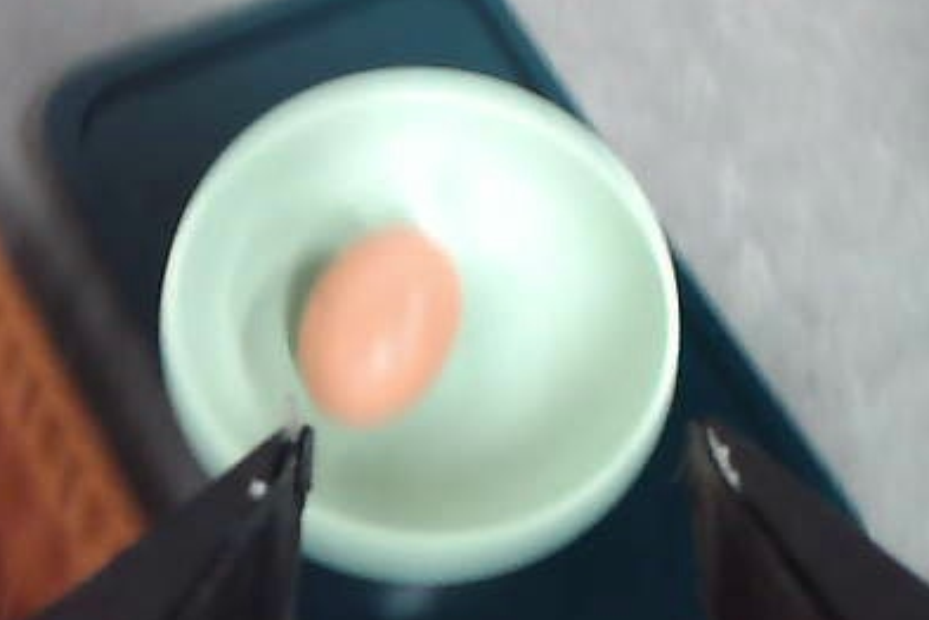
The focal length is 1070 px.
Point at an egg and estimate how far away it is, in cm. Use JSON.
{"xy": [377, 330], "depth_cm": 32.5}
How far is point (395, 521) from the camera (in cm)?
27.4
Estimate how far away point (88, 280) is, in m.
0.332
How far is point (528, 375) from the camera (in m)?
0.331
